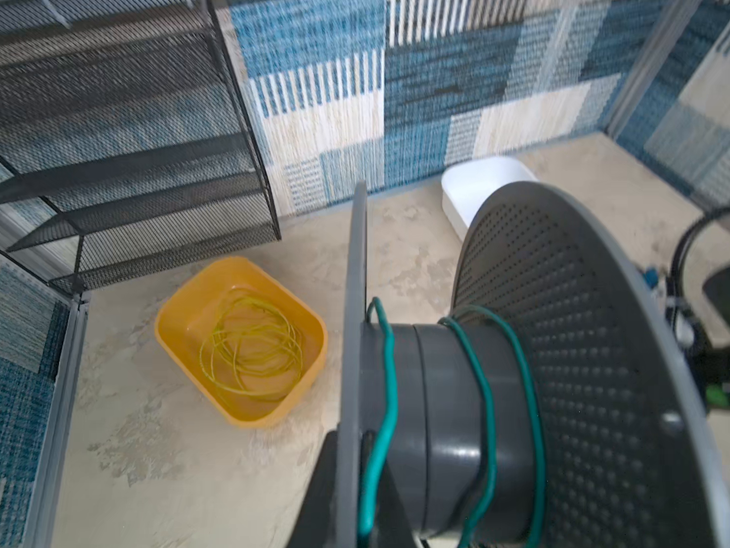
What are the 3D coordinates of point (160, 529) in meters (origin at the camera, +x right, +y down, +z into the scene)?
(-0.243, 0.284, 0.399)

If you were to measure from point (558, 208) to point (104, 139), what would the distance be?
59.5cm

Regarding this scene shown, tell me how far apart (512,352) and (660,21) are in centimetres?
86.6

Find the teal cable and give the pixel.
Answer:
[483,385]

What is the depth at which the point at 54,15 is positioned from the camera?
321 millimetres

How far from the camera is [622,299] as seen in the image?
76 mm

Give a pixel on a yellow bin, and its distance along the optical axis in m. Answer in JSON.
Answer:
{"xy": [167, 333], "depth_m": 0.482}

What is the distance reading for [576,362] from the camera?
0.296ft

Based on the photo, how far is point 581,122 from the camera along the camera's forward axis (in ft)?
2.548

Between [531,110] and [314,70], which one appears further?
[531,110]

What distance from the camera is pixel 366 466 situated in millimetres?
79

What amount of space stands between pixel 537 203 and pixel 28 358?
727 millimetres

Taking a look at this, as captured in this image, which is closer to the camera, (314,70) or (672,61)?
(314,70)

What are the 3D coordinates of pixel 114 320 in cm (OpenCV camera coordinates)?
(-42.4, 7.2, 55.2)

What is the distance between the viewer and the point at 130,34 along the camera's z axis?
1.169 ft

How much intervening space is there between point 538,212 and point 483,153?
27.79 inches

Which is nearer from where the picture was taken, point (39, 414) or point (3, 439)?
point (3, 439)

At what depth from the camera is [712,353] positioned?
0.319 metres

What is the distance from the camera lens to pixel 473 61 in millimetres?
579
